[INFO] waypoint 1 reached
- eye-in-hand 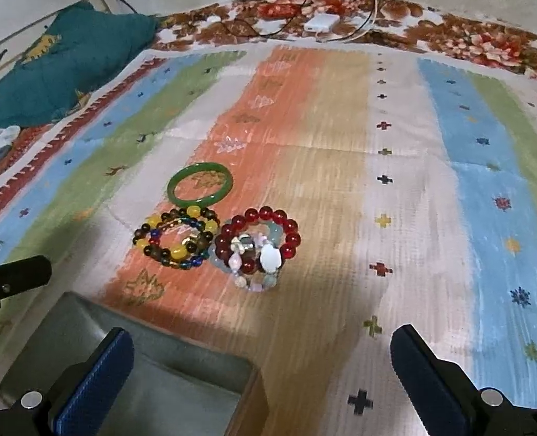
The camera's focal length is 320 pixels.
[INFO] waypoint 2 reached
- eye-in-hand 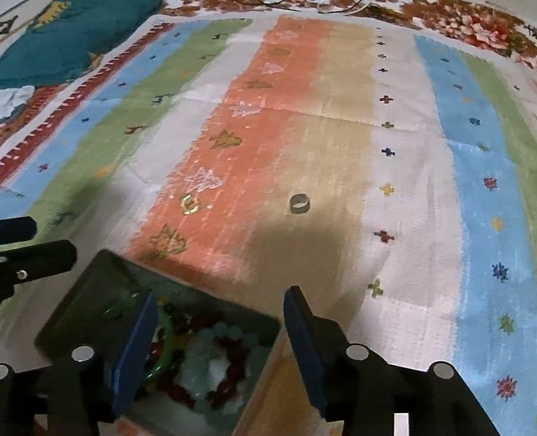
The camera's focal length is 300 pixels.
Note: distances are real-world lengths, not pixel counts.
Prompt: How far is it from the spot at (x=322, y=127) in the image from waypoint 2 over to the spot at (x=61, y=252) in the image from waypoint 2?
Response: Straight line: 31.5 cm.

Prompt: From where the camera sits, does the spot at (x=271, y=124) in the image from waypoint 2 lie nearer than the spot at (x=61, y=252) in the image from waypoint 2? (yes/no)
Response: no

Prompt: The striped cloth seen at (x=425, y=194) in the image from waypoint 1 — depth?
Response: The depth is 30.4 cm.

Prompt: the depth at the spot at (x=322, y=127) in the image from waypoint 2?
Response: 36.0 cm.

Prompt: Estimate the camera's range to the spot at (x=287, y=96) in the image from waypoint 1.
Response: Its depth is about 49.6 cm.

